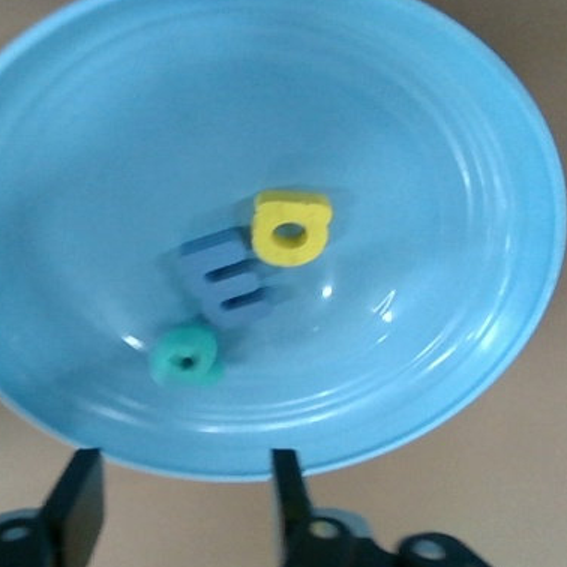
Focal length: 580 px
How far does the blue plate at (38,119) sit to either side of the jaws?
left: 4.1 cm
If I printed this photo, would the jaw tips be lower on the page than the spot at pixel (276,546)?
no
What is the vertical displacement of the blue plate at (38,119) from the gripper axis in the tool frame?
up: 10.1 cm
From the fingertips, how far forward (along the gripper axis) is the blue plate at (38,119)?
about 0.7 cm
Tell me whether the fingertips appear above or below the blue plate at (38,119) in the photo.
below
